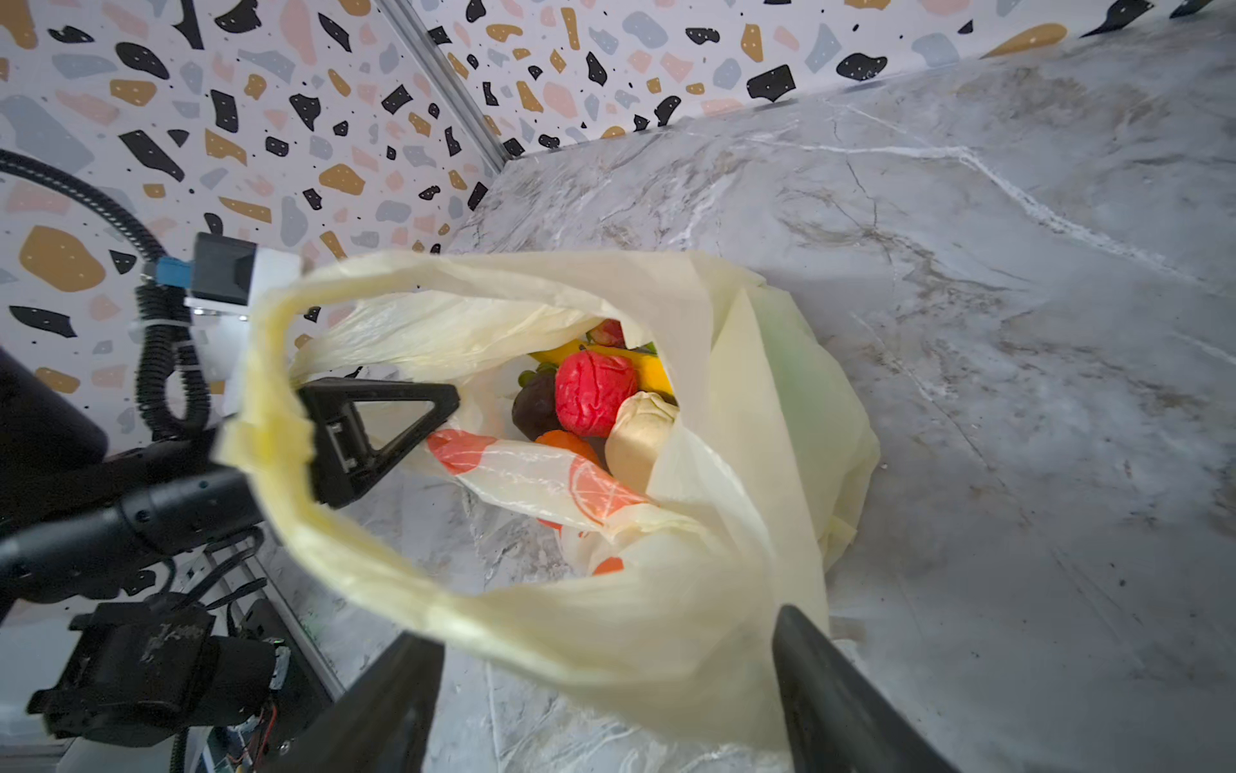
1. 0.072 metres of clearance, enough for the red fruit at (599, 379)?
yes
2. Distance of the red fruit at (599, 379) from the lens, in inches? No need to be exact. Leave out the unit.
13
